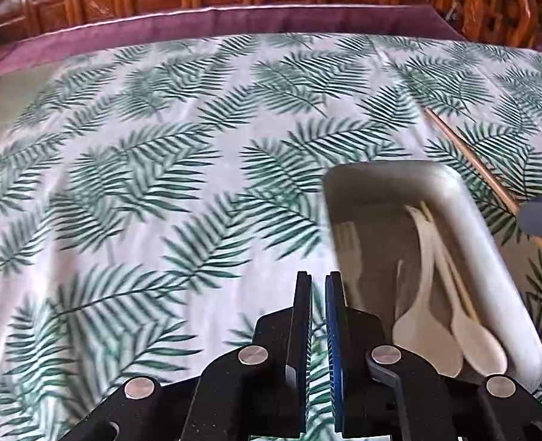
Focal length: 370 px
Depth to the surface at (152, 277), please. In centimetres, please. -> 29.4cm
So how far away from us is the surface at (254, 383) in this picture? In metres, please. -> 0.079m
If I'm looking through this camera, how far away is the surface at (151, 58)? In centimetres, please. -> 57.6cm
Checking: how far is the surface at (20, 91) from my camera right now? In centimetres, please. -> 54.8cm
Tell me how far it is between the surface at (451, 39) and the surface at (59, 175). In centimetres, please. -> 104.5cm
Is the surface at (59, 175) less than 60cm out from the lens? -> yes
